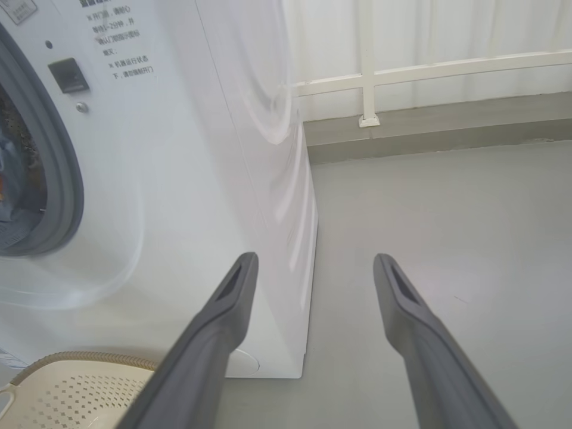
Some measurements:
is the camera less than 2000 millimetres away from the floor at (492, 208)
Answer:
Yep
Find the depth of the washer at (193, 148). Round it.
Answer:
Around 23 centimetres
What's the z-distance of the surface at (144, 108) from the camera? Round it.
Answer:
Around 22 centimetres
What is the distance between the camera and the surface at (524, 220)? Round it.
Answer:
Around 65 centimetres
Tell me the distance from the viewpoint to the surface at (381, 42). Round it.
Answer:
Around 102 centimetres
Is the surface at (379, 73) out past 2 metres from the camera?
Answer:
Nope
